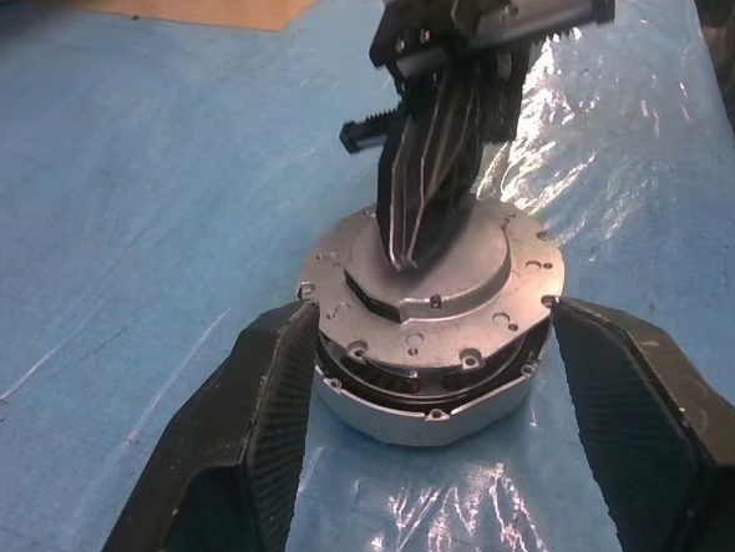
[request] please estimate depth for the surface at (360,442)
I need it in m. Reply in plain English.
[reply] 0.182 metres from the camera.
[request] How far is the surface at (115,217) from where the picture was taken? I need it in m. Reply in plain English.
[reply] 0.275 metres from the camera.
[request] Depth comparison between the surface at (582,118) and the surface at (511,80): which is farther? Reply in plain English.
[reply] It would be the surface at (582,118).
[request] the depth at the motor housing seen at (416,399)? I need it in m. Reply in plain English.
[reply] The camera is 0.154 metres from the motor housing seen at (416,399).
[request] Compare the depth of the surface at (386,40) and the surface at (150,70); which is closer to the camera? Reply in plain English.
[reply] The surface at (386,40) is the nearer one.
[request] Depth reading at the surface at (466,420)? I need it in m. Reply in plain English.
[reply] About 0.160 metres from the camera.
